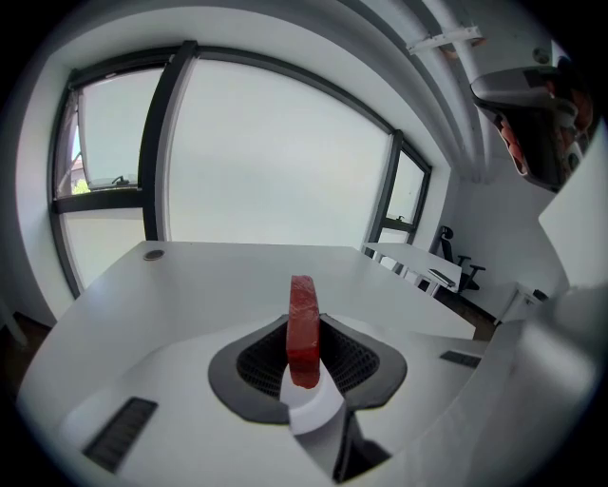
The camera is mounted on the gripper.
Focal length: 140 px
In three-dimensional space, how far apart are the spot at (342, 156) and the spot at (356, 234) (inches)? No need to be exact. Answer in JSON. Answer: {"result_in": 27}
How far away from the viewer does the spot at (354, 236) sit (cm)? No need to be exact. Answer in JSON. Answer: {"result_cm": 127}
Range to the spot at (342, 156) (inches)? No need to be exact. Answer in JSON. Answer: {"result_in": 36}
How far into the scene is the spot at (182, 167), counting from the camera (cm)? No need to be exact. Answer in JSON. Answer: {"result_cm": 54}
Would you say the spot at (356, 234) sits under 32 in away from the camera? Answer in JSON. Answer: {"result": false}
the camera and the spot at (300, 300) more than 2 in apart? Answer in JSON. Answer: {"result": true}
